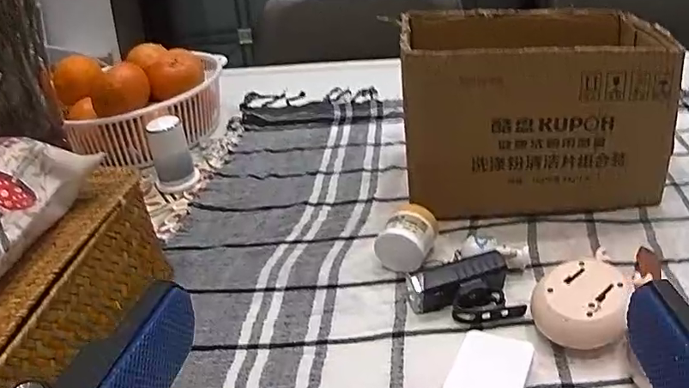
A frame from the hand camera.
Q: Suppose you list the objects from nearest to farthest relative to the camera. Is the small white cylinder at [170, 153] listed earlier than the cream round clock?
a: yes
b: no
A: b: no
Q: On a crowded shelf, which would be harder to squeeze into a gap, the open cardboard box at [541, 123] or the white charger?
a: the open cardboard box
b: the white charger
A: a: the open cardboard box
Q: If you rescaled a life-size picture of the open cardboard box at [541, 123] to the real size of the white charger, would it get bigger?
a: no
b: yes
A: a: no
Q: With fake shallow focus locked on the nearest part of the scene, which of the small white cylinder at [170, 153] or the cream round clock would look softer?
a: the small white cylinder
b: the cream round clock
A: a: the small white cylinder
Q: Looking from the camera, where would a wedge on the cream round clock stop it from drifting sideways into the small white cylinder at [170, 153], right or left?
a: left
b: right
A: a: left
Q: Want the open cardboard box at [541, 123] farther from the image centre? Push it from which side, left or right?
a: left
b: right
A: a: left
